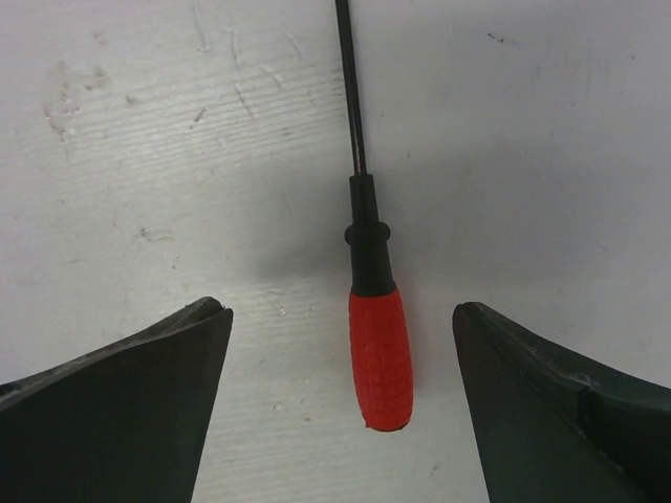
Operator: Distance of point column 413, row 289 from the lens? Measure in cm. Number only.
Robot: 18
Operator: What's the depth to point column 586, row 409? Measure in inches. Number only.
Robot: 3
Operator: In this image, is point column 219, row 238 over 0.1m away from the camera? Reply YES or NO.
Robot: YES
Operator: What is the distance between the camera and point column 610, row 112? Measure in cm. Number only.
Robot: 16
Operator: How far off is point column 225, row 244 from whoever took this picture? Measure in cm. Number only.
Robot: 18
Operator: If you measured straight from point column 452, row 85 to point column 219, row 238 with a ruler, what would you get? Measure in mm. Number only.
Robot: 101
